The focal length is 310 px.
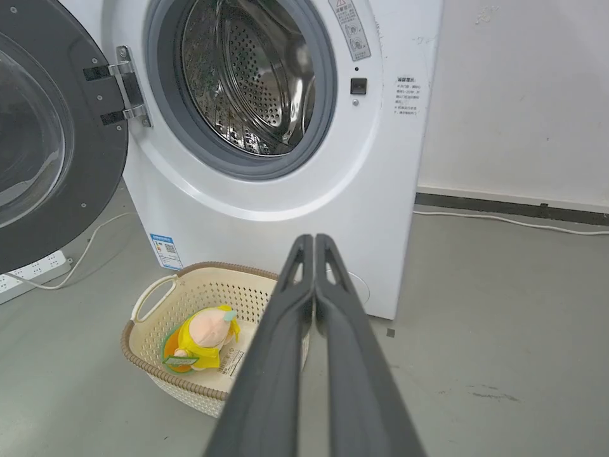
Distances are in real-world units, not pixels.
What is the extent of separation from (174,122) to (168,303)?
0.344 m

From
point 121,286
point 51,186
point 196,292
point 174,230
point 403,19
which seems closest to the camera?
point 403,19

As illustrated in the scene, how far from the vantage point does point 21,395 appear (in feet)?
1.942

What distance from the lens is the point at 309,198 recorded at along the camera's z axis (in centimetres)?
56.3

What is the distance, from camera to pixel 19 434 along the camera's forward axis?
53.0cm

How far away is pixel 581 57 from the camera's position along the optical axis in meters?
0.713

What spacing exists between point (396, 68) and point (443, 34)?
550 mm

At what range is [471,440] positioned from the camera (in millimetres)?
488

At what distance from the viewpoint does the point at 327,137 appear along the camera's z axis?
49.4cm

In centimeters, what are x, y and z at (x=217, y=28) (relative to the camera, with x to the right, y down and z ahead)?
(-18.3, -41.7, 64.1)

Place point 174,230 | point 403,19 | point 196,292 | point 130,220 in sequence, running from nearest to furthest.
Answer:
point 403,19
point 196,292
point 174,230
point 130,220

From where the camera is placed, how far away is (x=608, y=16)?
65.4 cm

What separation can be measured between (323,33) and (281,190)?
0.851 ft

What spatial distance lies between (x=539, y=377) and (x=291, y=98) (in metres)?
0.842

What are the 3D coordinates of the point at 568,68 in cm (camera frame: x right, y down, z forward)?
(65.0, -39.5, 73.3)

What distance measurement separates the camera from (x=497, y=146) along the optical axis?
0.890m

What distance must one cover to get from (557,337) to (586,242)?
0.404m

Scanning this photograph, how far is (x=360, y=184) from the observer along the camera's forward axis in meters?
0.495

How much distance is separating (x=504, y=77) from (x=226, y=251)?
0.833 m

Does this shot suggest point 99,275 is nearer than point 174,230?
No

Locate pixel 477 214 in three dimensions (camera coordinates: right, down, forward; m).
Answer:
(0.555, -0.047, 0.993)

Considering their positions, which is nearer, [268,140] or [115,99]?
[115,99]

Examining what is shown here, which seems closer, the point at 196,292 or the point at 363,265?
the point at 363,265
